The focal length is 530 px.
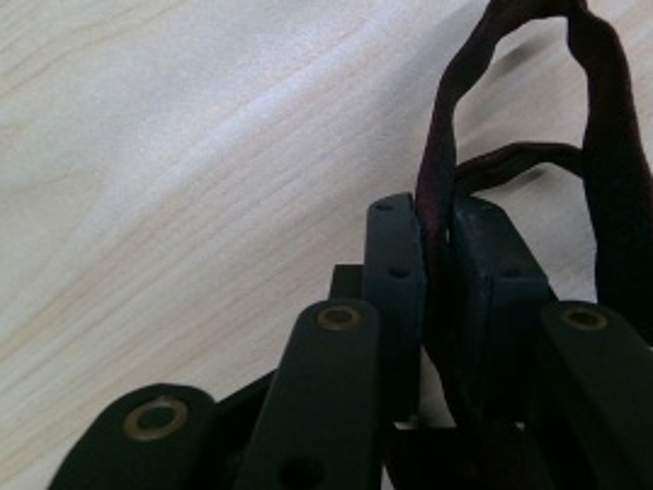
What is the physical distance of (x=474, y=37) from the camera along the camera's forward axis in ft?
0.303

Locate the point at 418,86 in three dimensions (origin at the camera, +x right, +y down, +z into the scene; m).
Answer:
(0.020, -0.035, 0.114)

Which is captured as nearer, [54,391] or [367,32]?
[367,32]

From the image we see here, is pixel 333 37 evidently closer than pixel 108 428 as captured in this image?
No

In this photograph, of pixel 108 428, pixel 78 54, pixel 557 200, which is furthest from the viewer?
pixel 78 54

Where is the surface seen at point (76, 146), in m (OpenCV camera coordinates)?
(-0.058, -0.023, 0.133)

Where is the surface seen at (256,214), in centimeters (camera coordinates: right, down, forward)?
(-1.6, -0.7, 12.4)

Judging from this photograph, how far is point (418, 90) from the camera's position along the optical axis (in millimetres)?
114

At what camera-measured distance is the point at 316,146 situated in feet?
0.393

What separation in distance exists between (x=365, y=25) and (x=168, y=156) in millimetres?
54

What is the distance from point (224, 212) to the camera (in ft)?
0.413

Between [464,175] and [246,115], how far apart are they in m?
0.052

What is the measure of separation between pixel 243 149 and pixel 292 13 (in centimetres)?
3.2

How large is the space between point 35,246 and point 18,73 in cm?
4.1

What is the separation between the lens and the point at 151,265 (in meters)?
0.131

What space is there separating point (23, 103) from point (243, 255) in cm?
6.5

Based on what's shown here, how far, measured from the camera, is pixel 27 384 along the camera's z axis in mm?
140

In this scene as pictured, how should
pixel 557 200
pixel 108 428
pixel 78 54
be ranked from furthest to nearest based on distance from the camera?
pixel 78 54, pixel 557 200, pixel 108 428

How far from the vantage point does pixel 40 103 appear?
0.440 ft

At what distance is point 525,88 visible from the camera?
10.9 centimetres

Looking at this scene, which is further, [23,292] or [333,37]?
[23,292]

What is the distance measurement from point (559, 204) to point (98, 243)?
10.7 cm

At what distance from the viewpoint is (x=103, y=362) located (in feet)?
0.444
